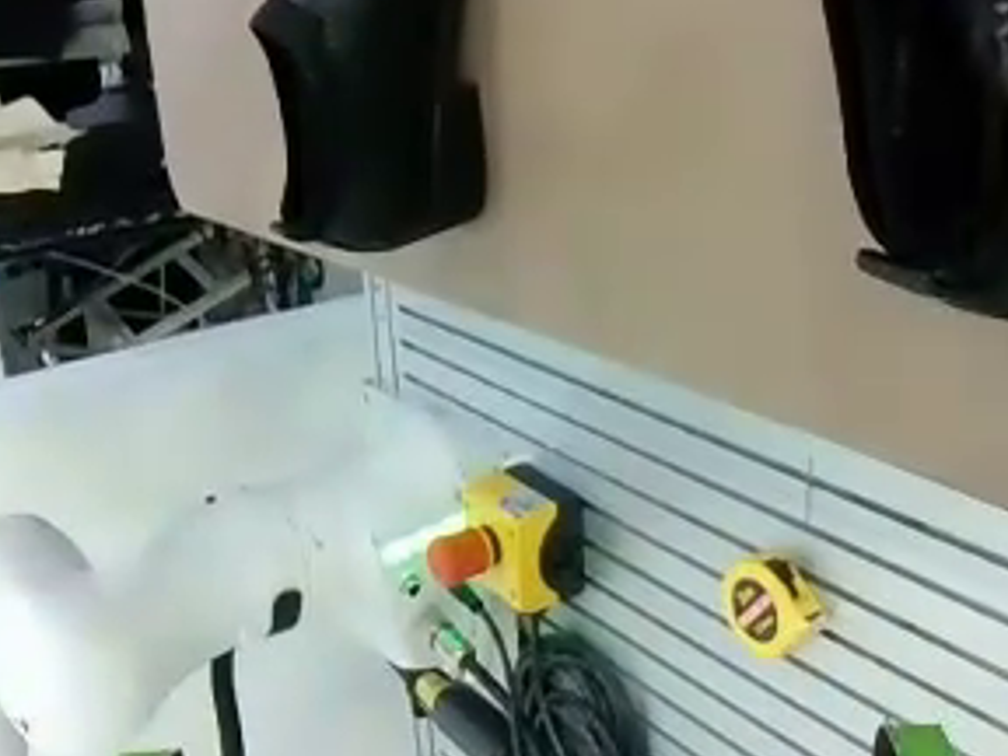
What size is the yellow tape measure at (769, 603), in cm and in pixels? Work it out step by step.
Physical span ≈ 5.9 cm
Endpoints: (741, 561), (797, 645)
Span in pixels = √((797 − 741)² + (645 − 561)²) = 101 px
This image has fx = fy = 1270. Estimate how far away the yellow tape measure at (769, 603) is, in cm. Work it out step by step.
Depth = focal length × physical span / span in pixels = 1270 × 5.9 / 101 = 74.2 cm
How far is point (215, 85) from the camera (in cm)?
90.4
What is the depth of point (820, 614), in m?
0.696
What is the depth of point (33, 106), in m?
1.735
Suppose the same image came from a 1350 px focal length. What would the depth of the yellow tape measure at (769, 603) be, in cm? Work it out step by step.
Depth = focal length × physical span / span in pixels = 1350 × 5.9 / 101 = 78.9 cm
